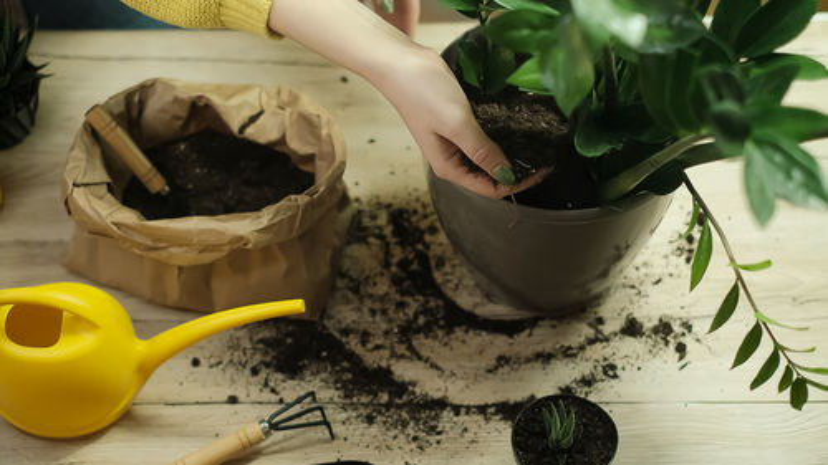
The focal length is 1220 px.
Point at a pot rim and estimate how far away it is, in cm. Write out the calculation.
Pixel: (553, 214)
Edge pixels: (433, 194), (671, 196)
Span in pixels = √((671 − 433)² + (196 − 194)²) = 238 px
Actual span ≈ 21.6 cm
Depth = focal length × actual span / span in pixels = 1220 × 21.6 / 238 = 110.7 cm
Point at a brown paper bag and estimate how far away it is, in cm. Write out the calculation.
Pixel: (209, 242)
Edge pixels: (67, 206), (341, 199)
Span in pixels = √((341 − 67)² + (206 − 199)²) = 274 px
Actual span ≈ 28.7 cm
Depth = focal length × actual span / span in pixels = 1220 × 28.7 / 274 = 127.8 cm
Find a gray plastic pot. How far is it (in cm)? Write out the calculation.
Pixel: (543, 245)
Edge pixels: (449, 239), (638, 250)
Span in pixels = √((638 − 449)² + (250 − 239)²) = 189 px
Actual span ≈ 18.1 cm
Depth = focal length × actual span / span in pixels = 1220 × 18.1 / 189 = 116.8 cm
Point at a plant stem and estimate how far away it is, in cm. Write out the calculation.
Pixel: (734, 267)
Edge pixels: (684, 174), (797, 374)
Span in pixels = √((797 − 684)² + (374 − 174)²) = 230 px
Actual span ≈ 20.3 cm
Depth = focal length × actual span / span in pixels = 1220 × 20.3 / 230 = 107.7 cm
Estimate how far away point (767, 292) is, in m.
1.301
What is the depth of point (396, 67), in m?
1.106
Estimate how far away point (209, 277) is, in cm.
127.1
